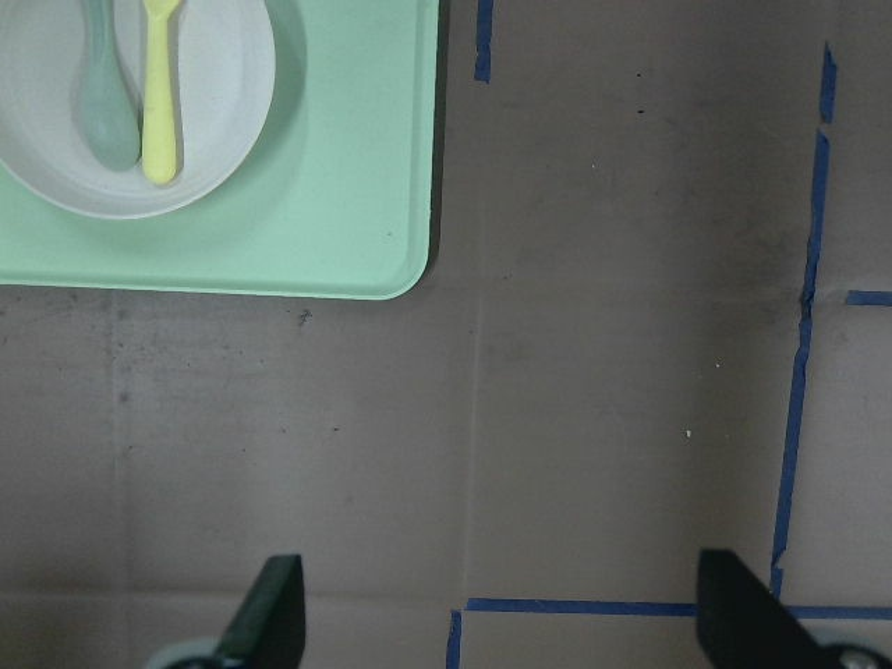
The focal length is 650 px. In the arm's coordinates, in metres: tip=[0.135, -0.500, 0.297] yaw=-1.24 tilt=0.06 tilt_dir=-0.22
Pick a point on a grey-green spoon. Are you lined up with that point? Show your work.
Grey-green spoon: at (109, 124)
Spot straight below the gripper: (457, 395)
Error right in the image ≈ -0.224 m
Error up in the image ≈ 0.187 m
Image right, in the arm's axes = (cos(yaw), sin(yaw)) = (cos(-1.24), sin(-1.24)) = (0.325, -0.946)
Image up, in the arm's axes = (-sin(yaw), cos(yaw)) = (0.946, 0.325)
Move = error right · image right + error up · image up = -0.224 · (0.325, -0.946) + 0.187 · (0.946, 0.325) = (0.104, 0.273) m
Goal = tip + move = (0.135, -0.500) + (0.104, 0.273) = (0.239, -0.227) m
Length of the move = √(0.104² + 0.273²) = 0.292 m
Lined up (within 0.02 m)? 0.292 ≥ 0.02, so no
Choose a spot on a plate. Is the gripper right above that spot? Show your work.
Plate: at (225, 48)
Spot straight below the gripper: (457, 395)
Error right in the image ≈ -0.147 m
Error up in the image ≈ 0.234 m
Image right, in the arm's axes = (cos(yaw), sin(yaw)) = (cos(-1.24), sin(-1.24)) = (0.325, -0.946)
Image up, in the arm's axes = (-sin(yaw), cos(yaw)) = (0.946, 0.325)
Move = error right · image right + error up · image up = -0.147 · (0.325, -0.946) + 0.234 · (0.946, 0.325) = (0.174, 0.215) m
Goal = tip + move = (0.135, -0.500) + (0.174, 0.215) = (0.309, -0.285) m
Length of the move = √(0.174² + 0.215²) = 0.277 m
Lined up (within 0.02 m)? 0.277 ≥ 0.02, so no
